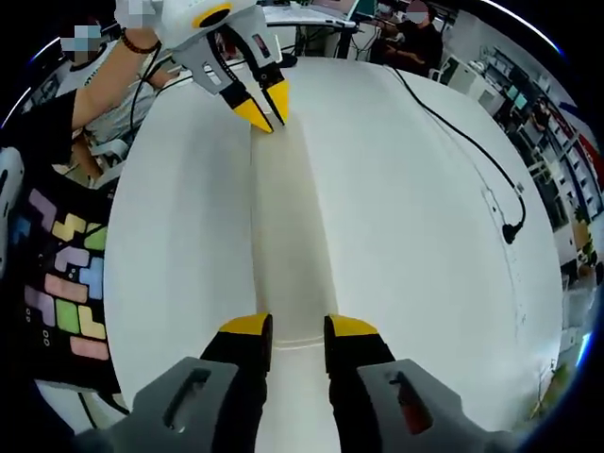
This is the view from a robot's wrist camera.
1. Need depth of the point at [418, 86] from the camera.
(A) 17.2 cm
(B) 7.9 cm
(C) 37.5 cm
C
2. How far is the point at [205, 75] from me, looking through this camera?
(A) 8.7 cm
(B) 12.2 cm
B
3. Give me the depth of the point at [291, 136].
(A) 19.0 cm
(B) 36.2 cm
A
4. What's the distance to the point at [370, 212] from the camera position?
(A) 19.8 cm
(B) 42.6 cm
A
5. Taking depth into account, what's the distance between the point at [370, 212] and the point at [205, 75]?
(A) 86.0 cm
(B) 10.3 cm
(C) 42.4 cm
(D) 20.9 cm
D
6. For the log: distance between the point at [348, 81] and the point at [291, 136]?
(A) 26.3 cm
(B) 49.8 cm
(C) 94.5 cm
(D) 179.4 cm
A
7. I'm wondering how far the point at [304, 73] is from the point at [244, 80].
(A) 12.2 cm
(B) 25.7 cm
A
